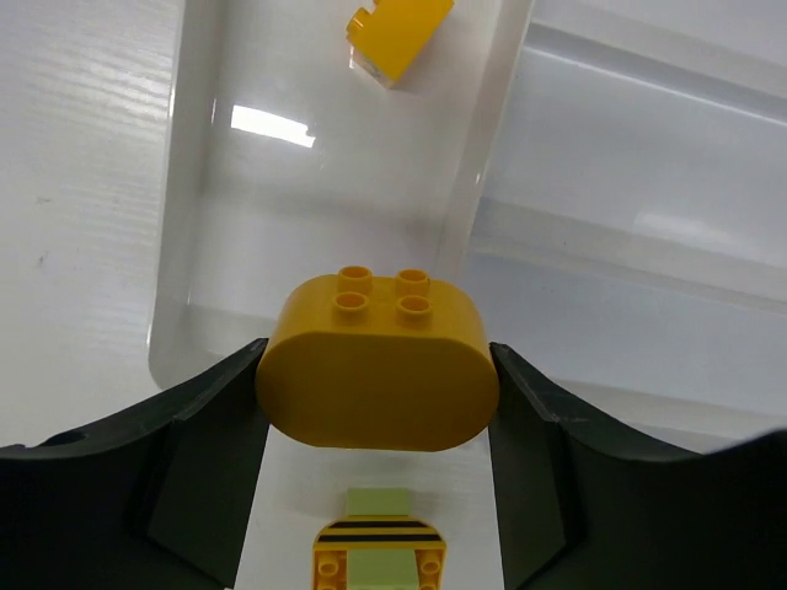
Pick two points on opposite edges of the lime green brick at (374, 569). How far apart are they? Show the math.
Physical size ~ 3.1 cm
Edges: (347, 569), (417, 569)
Size in pixels = 417 - 347 = 70 px
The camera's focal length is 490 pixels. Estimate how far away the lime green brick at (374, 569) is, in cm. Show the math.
Depth = focal length * physical size / size in pixels = 490 * 3.1 / 70 = 21.7 cm
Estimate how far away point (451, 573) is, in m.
0.285
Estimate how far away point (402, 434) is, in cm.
12.4
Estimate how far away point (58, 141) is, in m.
0.188
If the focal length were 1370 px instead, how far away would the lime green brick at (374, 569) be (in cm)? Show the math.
Depth = focal length * physical size / size in pixels = 1370 * 3.1 / 70 = 60.7 cm
